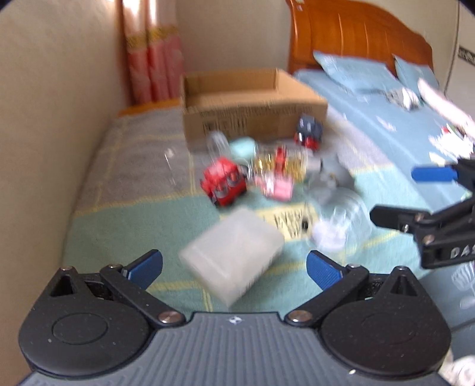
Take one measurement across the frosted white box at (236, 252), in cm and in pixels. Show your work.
Real size ≈ 6.3 cm
Edges: (212, 226), (258, 277)
Size in pixels = √((258 - 212)² + (277 - 226)²) = 69 px
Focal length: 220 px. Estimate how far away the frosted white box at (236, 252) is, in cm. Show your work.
Distance from the camera = focal length × real size / size in pixels = 220 × 6.3 / 69 = 20.1 cm
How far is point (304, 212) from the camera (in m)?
0.270
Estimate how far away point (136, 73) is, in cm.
61.0
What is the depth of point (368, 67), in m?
1.104
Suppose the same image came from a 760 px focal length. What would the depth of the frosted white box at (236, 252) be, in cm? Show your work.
Distance from the camera = focal length × real size / size in pixels = 760 × 6.3 / 69 = 69.4 cm
